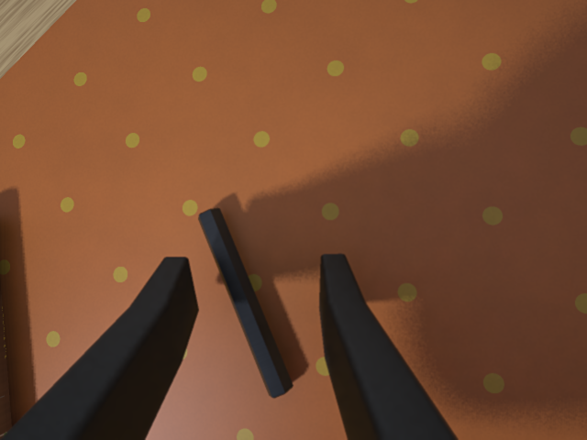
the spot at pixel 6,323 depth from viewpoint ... 11.9 cm
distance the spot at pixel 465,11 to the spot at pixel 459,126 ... 3.6 cm
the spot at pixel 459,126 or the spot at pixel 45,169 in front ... the spot at pixel 459,126
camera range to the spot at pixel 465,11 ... 10.4 cm
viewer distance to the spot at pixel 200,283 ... 10.9 cm
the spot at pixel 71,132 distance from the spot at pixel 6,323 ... 7.1 cm
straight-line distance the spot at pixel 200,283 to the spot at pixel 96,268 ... 3.8 cm
